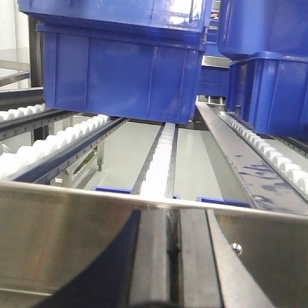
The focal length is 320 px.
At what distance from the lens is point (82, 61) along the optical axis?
0.677 metres

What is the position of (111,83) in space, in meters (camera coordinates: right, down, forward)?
(-0.093, -0.155, 0.688)

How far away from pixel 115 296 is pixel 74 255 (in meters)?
0.148

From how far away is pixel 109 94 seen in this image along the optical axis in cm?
69.9

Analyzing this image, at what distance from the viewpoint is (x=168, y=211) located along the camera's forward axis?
107mm

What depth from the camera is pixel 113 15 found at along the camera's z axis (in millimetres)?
574

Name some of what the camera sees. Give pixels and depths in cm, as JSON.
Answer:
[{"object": "shelf", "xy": [228, 154], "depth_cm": 45.0}, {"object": "lip", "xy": [52, 237], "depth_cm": 20.4}]

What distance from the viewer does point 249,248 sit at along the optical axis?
20.1 centimetres

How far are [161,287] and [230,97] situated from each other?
103.6 centimetres

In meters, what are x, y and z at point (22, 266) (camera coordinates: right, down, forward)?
(-0.082, 0.070, 0.208)

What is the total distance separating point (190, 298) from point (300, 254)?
0.520 ft

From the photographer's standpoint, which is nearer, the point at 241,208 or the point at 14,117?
the point at 241,208

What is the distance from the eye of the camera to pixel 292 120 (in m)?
0.664

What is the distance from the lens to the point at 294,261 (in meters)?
0.200

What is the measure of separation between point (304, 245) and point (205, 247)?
0.462ft

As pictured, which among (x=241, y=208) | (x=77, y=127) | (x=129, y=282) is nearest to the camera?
(x=129, y=282)

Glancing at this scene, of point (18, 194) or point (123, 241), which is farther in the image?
point (18, 194)

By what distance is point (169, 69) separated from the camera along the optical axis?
26.29 inches
